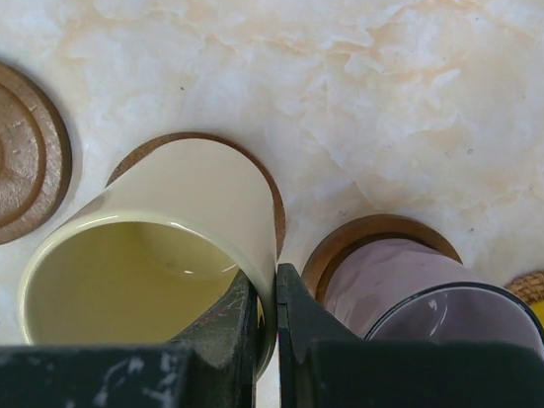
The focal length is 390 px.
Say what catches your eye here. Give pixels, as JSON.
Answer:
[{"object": "dark coaster", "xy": [276, 198]}, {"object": "cream cup", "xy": [163, 227]}]

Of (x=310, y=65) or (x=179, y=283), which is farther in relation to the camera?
(x=310, y=65)

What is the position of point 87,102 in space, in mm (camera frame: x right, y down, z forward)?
(-106, -59, 225)

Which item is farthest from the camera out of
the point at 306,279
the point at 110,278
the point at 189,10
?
the point at 306,279

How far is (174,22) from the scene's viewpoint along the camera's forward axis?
0.716ft

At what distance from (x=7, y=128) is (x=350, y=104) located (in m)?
0.20

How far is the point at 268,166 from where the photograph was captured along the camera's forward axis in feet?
0.77

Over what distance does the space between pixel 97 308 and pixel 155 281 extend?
31 millimetres

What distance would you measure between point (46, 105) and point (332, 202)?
17.4 centimetres

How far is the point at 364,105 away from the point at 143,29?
134 millimetres

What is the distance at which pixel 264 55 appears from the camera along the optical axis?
0.733 feet

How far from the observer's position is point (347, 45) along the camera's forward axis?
0.22m

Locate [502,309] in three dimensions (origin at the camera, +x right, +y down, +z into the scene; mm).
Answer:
(103, 47, 168)

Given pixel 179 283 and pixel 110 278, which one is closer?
pixel 110 278

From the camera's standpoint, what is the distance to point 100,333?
0.15 meters

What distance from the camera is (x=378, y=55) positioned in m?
0.23

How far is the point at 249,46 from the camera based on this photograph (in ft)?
0.73

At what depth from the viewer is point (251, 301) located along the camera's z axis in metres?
0.10
